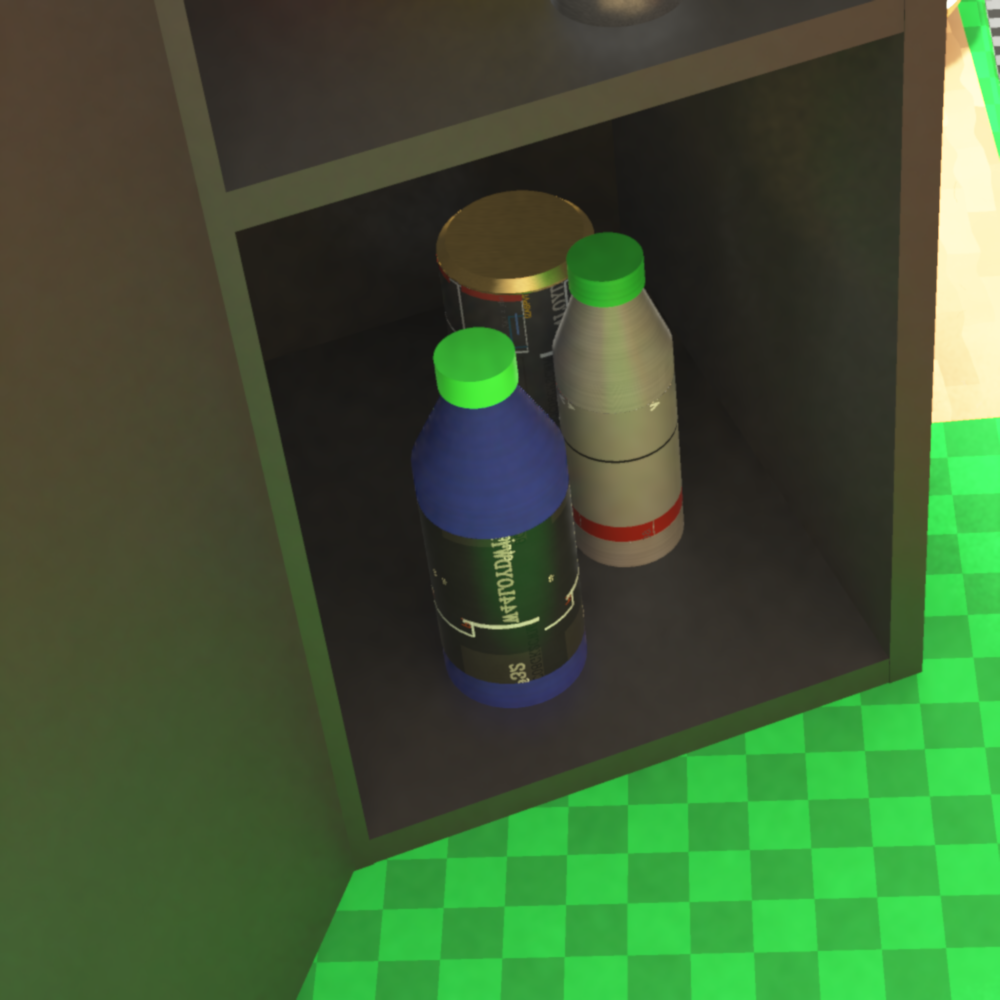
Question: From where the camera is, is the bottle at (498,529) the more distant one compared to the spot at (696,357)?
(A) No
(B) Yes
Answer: A

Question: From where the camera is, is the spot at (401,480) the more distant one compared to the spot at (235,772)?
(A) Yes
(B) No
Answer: A

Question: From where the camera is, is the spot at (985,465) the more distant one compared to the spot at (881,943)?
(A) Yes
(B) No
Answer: A

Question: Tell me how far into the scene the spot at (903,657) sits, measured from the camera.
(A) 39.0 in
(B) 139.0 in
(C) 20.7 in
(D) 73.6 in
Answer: A

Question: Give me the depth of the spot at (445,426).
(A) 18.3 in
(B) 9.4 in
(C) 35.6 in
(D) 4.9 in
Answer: C

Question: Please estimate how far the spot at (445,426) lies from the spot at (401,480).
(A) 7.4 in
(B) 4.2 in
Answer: A

